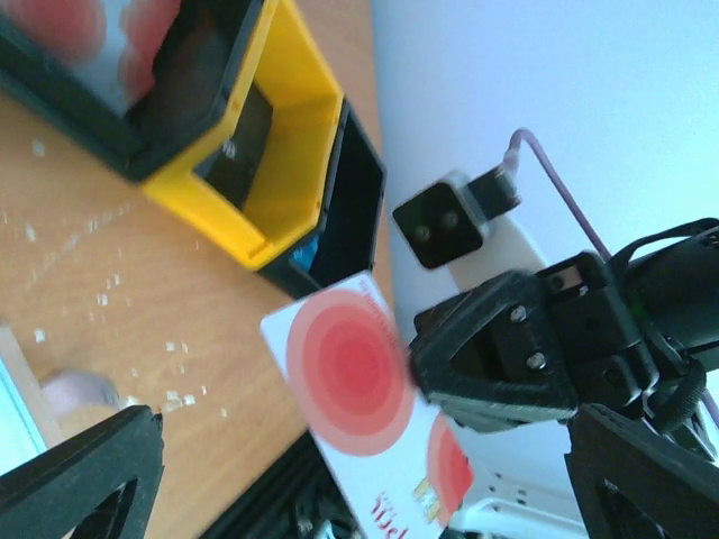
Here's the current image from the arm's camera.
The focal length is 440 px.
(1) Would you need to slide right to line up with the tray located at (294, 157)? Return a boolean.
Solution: false
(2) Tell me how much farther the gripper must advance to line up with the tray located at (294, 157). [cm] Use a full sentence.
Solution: Measured along the approach axis, the fingertips are short of the tray located at (294, 157) by 32.3cm.
